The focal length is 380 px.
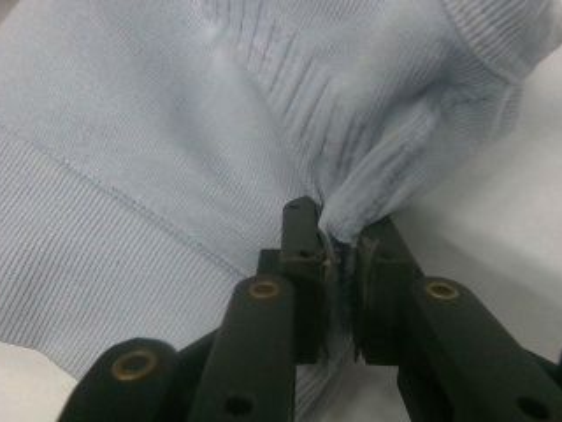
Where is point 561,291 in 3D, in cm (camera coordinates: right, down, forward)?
(8.8, 2.5, 11.6)

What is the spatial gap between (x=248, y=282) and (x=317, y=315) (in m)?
0.02

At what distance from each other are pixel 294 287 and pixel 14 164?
126 mm

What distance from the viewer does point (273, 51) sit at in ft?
0.39

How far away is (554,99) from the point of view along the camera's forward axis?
12.8 centimetres

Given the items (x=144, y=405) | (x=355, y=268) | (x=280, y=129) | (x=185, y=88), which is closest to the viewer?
(x=144, y=405)

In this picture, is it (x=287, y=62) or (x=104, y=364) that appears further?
(x=287, y=62)

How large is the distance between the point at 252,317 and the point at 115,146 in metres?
0.10

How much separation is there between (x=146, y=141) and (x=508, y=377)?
0.13m

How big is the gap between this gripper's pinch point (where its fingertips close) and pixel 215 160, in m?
0.04

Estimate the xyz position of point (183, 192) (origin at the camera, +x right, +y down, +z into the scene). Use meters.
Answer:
(-0.032, -0.006, 0.125)

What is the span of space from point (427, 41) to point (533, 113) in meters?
0.07

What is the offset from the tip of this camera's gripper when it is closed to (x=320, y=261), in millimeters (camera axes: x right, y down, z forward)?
(-4, 4, -34)

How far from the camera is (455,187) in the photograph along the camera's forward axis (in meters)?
0.13

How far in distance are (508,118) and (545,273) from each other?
54mm

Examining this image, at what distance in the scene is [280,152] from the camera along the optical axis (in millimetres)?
116

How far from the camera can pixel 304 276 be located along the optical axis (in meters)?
0.08

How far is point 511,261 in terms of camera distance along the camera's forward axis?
4.79 inches

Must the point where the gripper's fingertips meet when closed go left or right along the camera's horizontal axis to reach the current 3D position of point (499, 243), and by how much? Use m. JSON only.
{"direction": "right", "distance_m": 0.060}

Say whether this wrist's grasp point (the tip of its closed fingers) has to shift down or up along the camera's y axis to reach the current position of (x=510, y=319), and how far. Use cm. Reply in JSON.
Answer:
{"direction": "down", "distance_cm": 2.8}

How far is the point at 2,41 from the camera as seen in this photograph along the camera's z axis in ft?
0.53

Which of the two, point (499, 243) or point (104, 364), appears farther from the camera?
point (499, 243)

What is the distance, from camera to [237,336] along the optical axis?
0.06 meters

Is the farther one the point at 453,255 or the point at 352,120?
the point at 453,255

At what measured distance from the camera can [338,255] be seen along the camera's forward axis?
9.1 centimetres

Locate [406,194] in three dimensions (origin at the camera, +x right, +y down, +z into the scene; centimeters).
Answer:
(3.0, -0.4, 9.2)

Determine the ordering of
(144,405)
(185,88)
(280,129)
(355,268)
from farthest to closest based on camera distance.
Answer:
(185,88)
(280,129)
(355,268)
(144,405)
